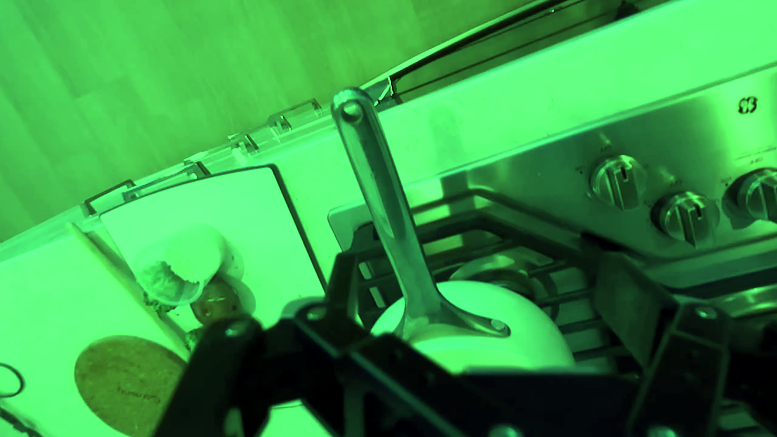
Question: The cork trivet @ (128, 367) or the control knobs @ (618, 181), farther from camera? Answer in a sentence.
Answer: The cork trivet is further.

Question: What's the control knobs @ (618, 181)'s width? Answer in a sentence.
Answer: I'd say 4.7 cm.

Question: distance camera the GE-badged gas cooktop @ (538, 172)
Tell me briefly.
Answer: Close to 40.4 cm.

